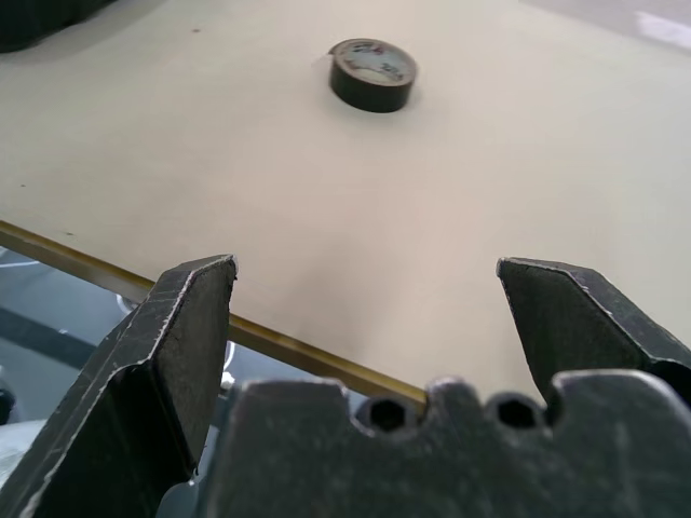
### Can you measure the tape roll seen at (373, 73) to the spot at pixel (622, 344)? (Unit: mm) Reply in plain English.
About 216 mm, straight-line.

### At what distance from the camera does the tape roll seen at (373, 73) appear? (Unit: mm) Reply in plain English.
244 mm.

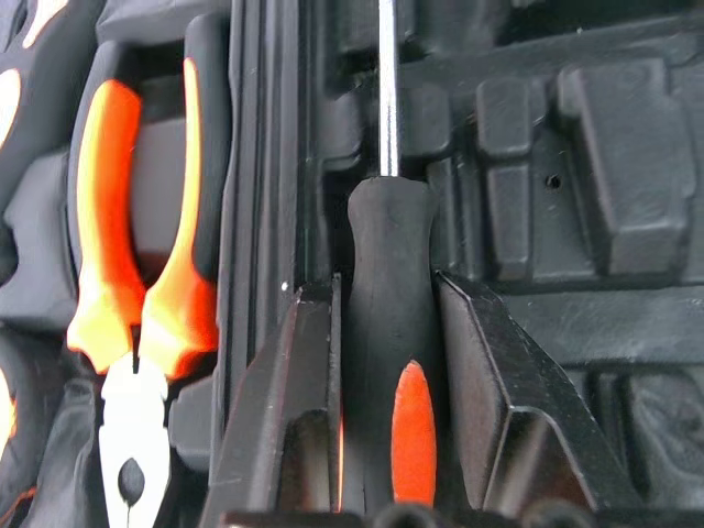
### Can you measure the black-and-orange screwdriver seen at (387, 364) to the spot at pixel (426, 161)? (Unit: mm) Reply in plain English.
About 53 mm, straight-line.

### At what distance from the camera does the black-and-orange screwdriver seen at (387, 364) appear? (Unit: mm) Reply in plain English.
75 mm.

